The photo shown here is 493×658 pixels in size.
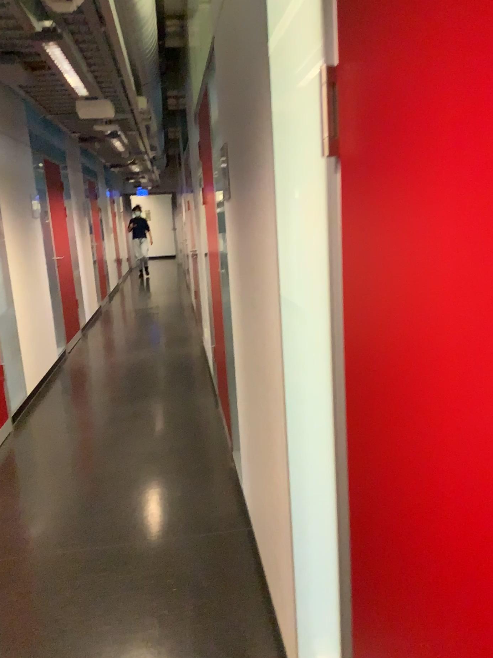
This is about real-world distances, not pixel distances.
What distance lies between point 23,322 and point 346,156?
13.9ft

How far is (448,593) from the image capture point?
58cm

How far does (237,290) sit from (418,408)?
1.38 metres

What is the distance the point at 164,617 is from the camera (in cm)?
208

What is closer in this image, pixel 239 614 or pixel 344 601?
pixel 344 601

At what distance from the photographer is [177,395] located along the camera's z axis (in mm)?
4601

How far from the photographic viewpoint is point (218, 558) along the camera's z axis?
2421 mm

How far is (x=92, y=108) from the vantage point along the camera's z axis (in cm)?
413

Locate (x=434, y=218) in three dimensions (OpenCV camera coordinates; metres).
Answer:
(0.18, -0.11, 0.54)

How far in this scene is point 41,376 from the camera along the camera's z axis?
197 inches

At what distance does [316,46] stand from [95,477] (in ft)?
9.29

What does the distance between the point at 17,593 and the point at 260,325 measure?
1500mm

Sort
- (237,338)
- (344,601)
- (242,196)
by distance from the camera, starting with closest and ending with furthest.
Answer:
1. (344,601)
2. (242,196)
3. (237,338)

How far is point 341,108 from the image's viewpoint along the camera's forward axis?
30.5 inches

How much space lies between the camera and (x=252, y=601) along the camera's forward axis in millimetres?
2142

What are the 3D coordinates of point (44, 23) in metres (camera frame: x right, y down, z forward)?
(-0.92, -1.39, 2.57)

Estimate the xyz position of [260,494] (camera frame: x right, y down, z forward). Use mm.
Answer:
(55, 624, 2155)

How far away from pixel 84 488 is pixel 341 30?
2.85 metres

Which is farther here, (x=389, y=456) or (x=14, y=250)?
(x=14, y=250)

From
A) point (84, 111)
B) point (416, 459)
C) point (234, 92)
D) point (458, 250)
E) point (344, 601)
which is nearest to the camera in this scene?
point (458, 250)

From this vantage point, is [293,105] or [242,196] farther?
[242,196]

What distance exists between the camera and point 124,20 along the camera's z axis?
330 cm

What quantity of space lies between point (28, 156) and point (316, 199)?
4.45 m
